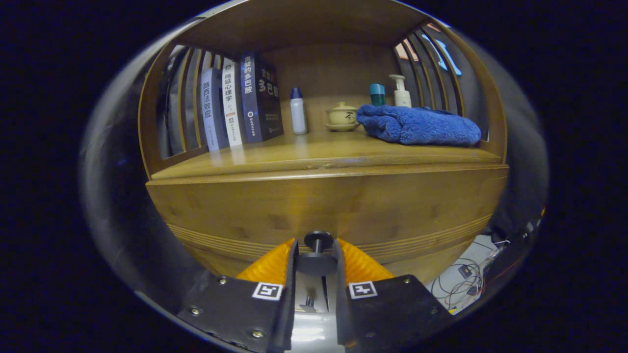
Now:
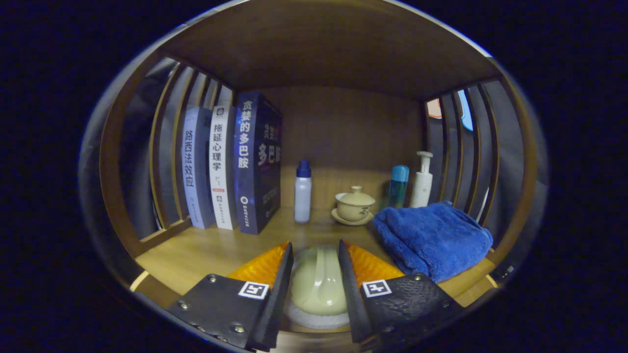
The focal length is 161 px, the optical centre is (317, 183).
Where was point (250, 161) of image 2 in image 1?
[253, 88]
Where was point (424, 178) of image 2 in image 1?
[401, 93]
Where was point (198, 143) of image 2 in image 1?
[214, 88]
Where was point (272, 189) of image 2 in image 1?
[273, 113]
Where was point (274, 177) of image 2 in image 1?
[275, 106]
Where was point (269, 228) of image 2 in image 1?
[272, 139]
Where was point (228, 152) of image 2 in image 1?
[237, 88]
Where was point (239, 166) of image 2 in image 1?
[245, 93]
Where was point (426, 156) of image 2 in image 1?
[398, 78]
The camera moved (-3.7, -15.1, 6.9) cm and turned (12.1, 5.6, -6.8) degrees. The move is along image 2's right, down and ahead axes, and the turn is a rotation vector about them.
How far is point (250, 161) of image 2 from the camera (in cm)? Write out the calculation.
Same point in image 1: (253, 88)
Lens distortion: too large to triangulate
Depth by eye ≈ 22.8 cm
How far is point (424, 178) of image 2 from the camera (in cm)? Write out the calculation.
Same point in image 1: (401, 93)
Lens distortion: too large to triangulate
Depth by eye ≈ 31.2 cm
